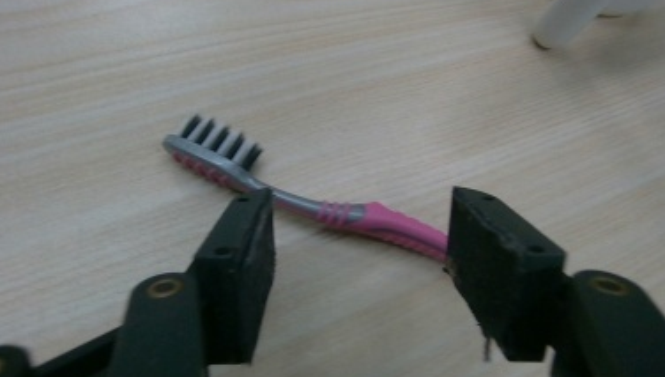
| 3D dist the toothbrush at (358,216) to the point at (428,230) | 1.0 in |
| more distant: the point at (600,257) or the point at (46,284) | the point at (600,257) |
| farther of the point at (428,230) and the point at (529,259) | the point at (428,230) |
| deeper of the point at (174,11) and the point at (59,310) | the point at (174,11) |
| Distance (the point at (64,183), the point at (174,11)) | 3.2 in |
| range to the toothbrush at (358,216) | 5.1 in |
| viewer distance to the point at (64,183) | 5.0 in |
